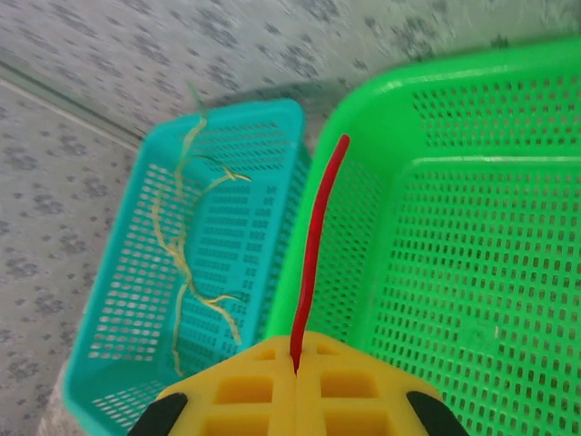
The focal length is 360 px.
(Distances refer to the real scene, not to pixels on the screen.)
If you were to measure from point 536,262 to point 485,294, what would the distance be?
0.148ft

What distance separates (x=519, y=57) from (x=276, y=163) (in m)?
0.261

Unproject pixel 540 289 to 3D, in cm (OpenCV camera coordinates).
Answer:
(18.7, 5.3, 26.3)

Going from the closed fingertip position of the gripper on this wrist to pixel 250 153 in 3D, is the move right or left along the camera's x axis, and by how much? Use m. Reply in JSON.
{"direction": "left", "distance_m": 0.051}

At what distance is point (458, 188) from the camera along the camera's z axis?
0.322 m

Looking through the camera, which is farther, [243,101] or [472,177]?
[243,101]

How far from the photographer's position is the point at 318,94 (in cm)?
40.0

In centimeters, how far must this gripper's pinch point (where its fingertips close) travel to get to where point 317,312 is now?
20.7

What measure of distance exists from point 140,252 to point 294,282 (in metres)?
0.266

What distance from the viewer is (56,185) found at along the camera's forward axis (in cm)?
63.8

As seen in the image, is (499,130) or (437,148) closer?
(499,130)

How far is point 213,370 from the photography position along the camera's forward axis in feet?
0.240

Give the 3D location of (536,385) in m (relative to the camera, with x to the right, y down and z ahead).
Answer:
(0.172, 0.118, 0.247)

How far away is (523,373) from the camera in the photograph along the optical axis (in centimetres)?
25.3

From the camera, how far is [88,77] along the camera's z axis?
534mm

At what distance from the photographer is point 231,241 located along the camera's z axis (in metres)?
0.463

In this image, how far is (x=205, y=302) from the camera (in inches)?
17.66

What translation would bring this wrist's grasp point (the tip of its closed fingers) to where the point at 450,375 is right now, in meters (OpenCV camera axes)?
(0.125, 0.089, 0.185)

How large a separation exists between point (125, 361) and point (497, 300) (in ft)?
1.390

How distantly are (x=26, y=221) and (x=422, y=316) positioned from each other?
652mm

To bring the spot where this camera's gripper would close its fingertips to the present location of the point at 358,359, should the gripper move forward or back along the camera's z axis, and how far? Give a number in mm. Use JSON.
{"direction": "back", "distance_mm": 17}

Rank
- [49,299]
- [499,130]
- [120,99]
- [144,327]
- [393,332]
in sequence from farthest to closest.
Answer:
1. [49,299]
2. [120,99]
3. [144,327]
4. [393,332]
5. [499,130]

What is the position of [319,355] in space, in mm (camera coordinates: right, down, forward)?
(6, 30, 78)

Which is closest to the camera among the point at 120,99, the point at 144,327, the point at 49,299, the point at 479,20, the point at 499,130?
the point at 479,20

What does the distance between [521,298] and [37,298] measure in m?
0.735

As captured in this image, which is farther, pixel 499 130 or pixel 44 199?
pixel 44 199

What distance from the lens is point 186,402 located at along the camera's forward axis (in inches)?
2.43
